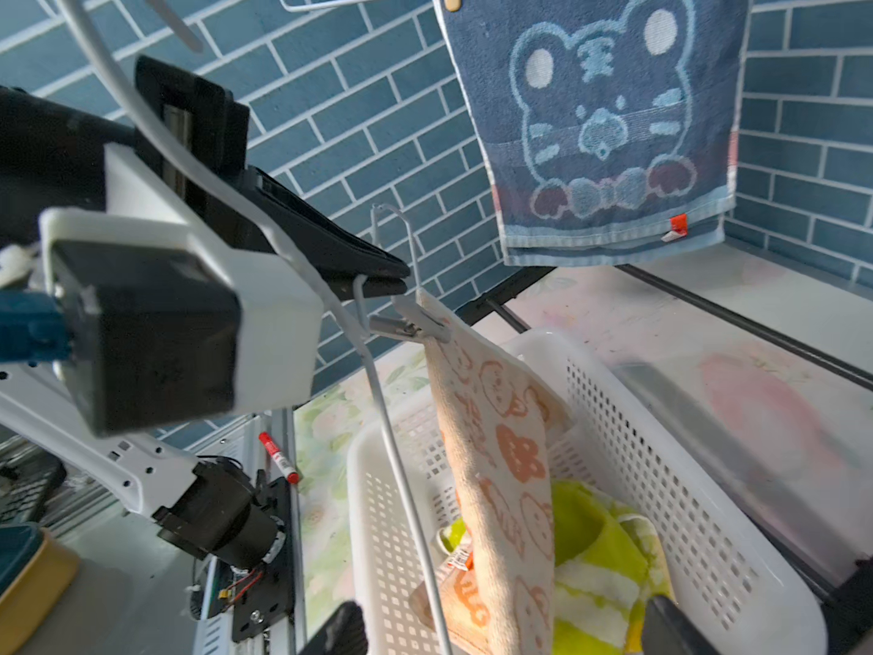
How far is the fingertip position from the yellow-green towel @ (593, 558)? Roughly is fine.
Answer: approx. 25 centimetres
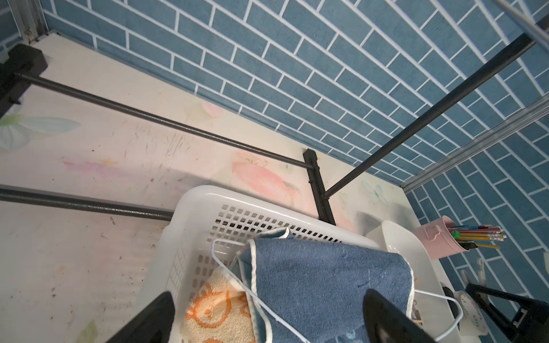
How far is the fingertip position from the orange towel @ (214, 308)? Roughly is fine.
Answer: approx. 15 centimetres
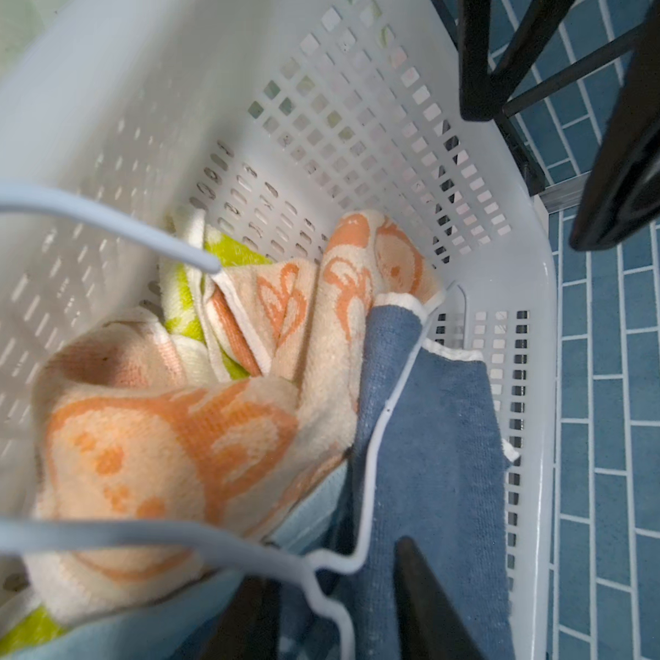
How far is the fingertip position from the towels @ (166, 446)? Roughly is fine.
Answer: approx. 5 centimetres
